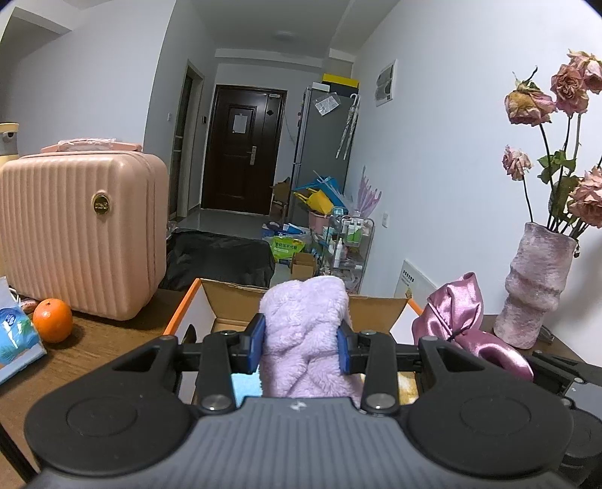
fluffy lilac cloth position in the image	(307, 331)
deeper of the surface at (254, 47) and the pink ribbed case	The surface at (254, 47)
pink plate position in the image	Not in frame
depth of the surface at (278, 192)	4.30 m
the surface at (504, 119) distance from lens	0.71 m
